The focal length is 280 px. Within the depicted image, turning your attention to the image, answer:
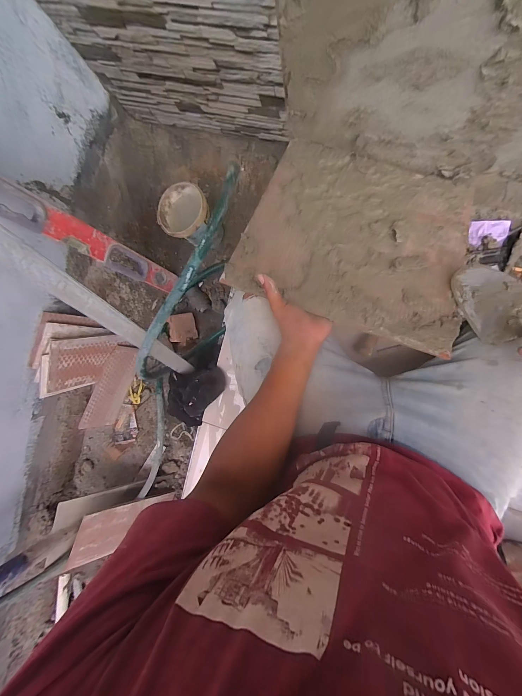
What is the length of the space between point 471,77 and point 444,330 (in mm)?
355

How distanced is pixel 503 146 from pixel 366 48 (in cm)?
29.6

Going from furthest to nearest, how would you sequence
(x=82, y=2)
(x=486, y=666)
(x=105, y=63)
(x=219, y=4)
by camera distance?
(x=105, y=63) → (x=82, y=2) → (x=219, y=4) → (x=486, y=666)

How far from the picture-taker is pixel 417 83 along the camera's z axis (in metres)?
0.416

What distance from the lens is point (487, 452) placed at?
1.270 feet

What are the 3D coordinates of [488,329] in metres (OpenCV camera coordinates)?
(0.355, -0.029, 0.435)

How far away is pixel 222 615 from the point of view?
0.579 ft

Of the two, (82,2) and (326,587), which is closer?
(326,587)

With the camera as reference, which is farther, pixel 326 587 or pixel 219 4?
pixel 219 4

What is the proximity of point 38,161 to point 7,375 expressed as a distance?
42.4 cm

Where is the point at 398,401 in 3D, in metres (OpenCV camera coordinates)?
(0.210, 0.082, 0.426)

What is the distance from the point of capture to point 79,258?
2.157 ft

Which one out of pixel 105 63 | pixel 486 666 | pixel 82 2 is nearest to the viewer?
pixel 486 666

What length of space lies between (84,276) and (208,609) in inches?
28.51

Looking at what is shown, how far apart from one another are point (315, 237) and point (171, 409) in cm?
57.2

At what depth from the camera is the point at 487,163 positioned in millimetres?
522

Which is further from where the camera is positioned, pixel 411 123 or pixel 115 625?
pixel 411 123

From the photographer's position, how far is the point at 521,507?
0.671 metres

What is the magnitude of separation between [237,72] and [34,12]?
13.33 inches

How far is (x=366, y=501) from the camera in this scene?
293 mm

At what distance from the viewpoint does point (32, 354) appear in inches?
23.59

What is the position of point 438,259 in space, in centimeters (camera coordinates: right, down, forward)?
(32.0, -15.9, 50.1)

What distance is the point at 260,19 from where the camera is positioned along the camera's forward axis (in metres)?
0.384
